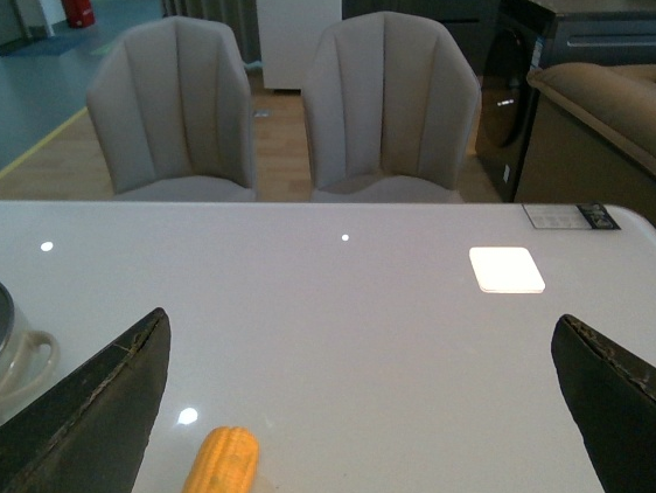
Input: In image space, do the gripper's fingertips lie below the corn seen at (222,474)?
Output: no
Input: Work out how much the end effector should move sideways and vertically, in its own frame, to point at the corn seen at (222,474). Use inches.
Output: 3.4 left, then 11.0 down
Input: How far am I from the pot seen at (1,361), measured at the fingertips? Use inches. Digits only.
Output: 15.0
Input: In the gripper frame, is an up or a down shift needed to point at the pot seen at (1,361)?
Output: down
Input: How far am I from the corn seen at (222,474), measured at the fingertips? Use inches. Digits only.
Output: 12.7
